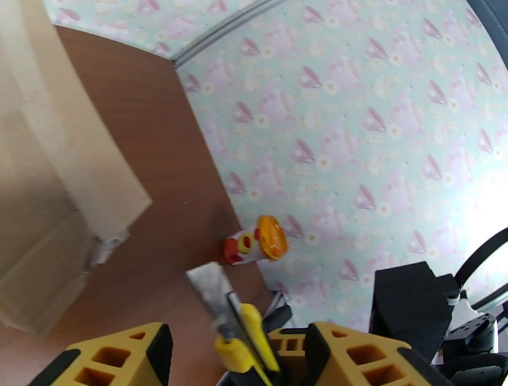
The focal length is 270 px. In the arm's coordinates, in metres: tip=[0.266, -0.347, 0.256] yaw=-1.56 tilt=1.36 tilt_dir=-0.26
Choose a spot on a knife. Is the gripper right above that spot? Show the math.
Knife: pixel (239, 330)
Spot straight below the gripper: (59, 343)
Error right in the image ≈ 0.017 m
Error up in the image ≈ 0.008 m
Image right, in the arm's axes = (cos(yaw), sin(yaw)) = (cos(-1.56), sin(-1.56)) = (0.011, -1.000)
Image up, in the arm's axes = (-sin(yaw), cos(yaw)) = (1.000, 0.011)
Move = error right × image right + error up × image up = 0.017 × (0.011, -1.000) + 0.008 × (1.000, 0.011) = (0.008, -0.017) m
Target = tip + move = (0.266, -0.347) + (0.008, -0.017) = (0.274, -0.364) m
Distance to move = √(0.008² + (-0.017)²) = 0.019 m
Lined up (within 0.02 m)? 0.019 < 0.02, so yes
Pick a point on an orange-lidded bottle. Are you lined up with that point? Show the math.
Orange-lidded bottle: pixel (254, 241)
Spot straight below the gripper: (59, 343)
Error right in the image ≈ 0.269 m
Error up in the image ≈ 0.261 m
Image right, in the arm's axes = (cos(yaw), sin(yaw)) = (cos(-1.56), sin(-1.56)) = (0.011, -1.000)
Image up, in the arm's axes = (-sin(yaw), cos(yaw)) = (1.000, 0.011)
Move = error right × image right + error up × image up = 0.269 × (0.011, -1.000) + 0.261 × (1.000, 0.011) = (0.264, -0.266) m
Target = tip + move = (0.266, -0.347) + (0.264, -0.266) = (0.530, -0.613) m
Distance to move = √(0.264² + (-0.266)²) = 0.375 m
Lined up (within 0.02 m)? 0.375 ≥ 0.02, so no
